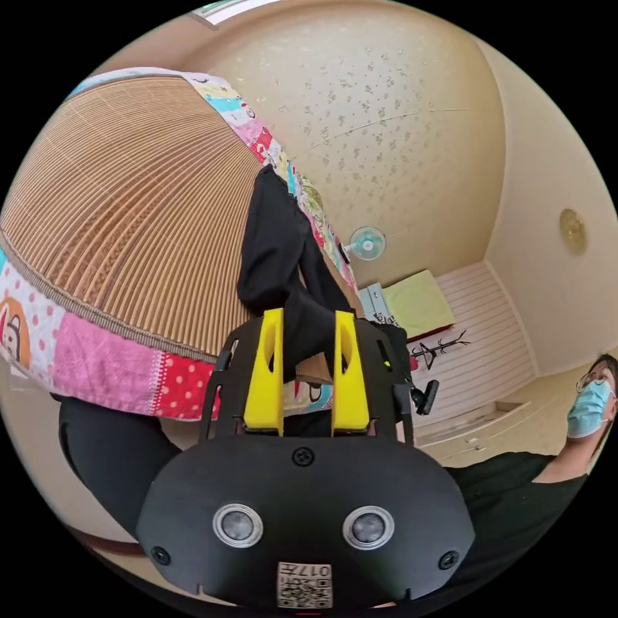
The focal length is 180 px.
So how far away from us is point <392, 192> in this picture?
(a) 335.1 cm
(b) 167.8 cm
(b) 167.8 cm
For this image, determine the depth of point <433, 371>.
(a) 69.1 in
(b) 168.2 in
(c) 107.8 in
(c) 107.8 in
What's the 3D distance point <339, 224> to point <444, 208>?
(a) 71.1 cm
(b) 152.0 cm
(b) 152.0 cm
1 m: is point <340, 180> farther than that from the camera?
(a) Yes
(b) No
(a) Yes
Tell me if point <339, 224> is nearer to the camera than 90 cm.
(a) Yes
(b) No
(b) No
